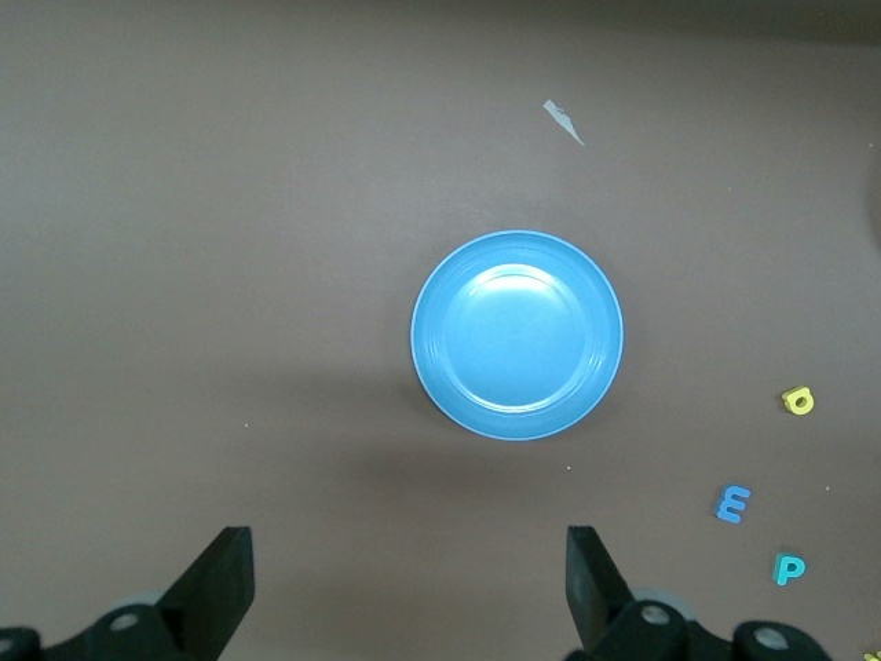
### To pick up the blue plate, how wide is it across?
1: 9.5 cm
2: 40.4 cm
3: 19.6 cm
3: 19.6 cm

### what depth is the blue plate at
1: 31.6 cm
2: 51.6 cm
2: 51.6 cm

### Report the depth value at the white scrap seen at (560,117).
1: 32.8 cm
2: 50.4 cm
2: 50.4 cm

